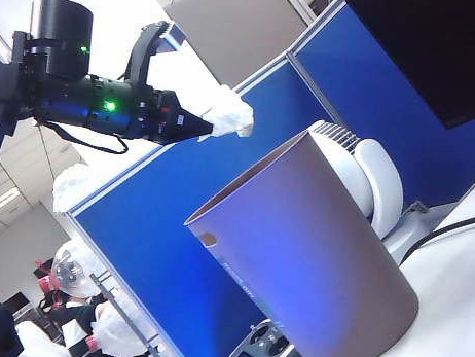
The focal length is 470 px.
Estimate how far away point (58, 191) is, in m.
2.112
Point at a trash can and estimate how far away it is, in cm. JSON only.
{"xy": [285, 227], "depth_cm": 51.5}
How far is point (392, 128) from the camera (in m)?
0.935
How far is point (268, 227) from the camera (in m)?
0.515
